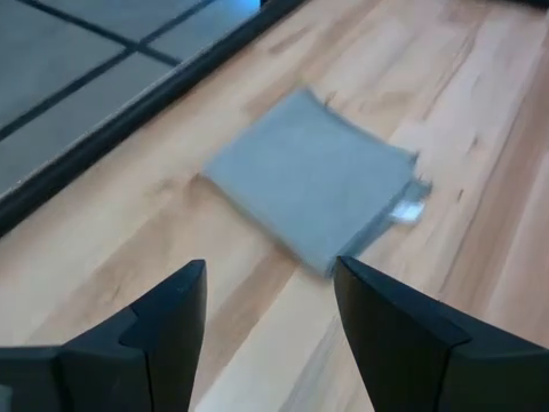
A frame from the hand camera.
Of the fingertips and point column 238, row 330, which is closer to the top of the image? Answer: The fingertips
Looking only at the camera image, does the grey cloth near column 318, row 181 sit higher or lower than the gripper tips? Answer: Higher
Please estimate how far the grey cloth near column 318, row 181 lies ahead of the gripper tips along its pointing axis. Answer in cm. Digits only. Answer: 22.5
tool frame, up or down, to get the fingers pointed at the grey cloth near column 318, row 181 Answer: down
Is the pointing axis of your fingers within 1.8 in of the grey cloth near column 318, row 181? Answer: No
